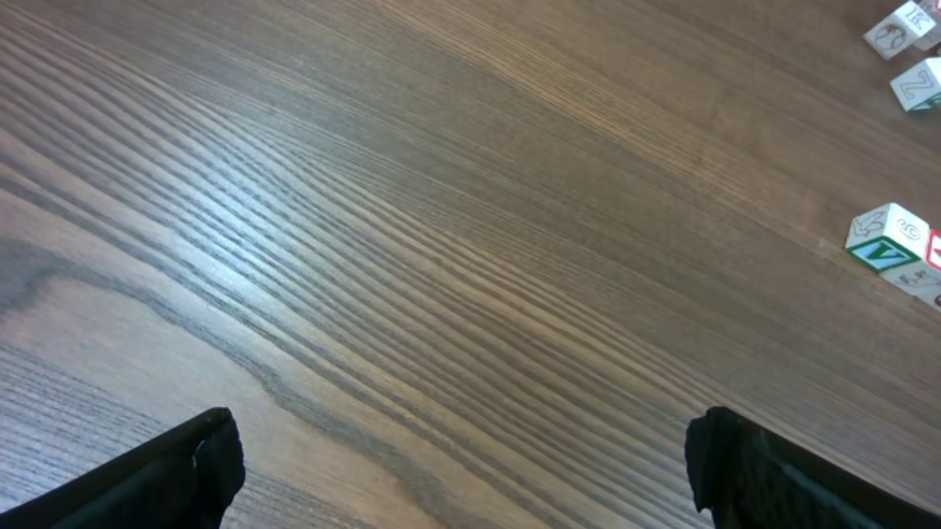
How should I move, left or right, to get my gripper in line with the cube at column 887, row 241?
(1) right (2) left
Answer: (1) right
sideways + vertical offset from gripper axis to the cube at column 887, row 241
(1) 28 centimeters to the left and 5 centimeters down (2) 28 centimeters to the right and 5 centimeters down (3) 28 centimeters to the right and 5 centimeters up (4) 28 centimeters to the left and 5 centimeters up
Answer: (2) 28 centimeters to the right and 5 centimeters down
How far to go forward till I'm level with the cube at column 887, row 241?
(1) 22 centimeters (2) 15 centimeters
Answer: (1) 22 centimeters
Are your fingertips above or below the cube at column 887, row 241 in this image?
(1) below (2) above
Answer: (1) below
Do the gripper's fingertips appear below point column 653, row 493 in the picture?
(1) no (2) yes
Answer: (1) no
